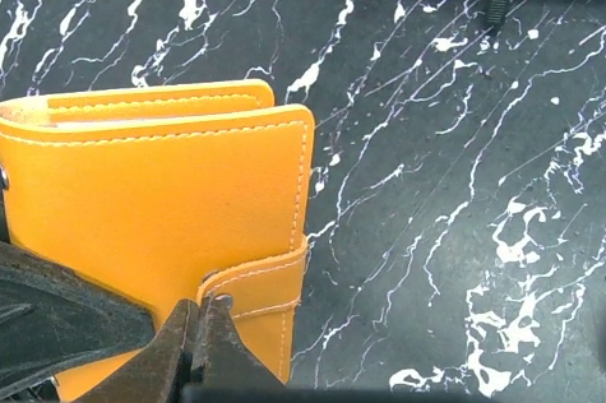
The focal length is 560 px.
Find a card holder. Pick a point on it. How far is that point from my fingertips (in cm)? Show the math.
Where the fingertips would meet: pixel (198, 311), depth ≈ 14.9 cm
Card holder: pixel (157, 175), depth ≈ 13.4 cm
Ahead = object depth - fingertip depth = 13.4 - 14.9 = -1.5 cm
Right of the fingertips ≈ -0.9 cm
Down from the fingertips ≈ -3.5 cm
Distance = sqrt(ahead^2 + right^2 + down^2) = sqrt((-1.5)^2 + (-0.9)^2 + (-3.5)^2) = 3.9 cm
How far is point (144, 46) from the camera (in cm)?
47.8
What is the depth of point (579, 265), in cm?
34.2
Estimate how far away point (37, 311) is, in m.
0.14
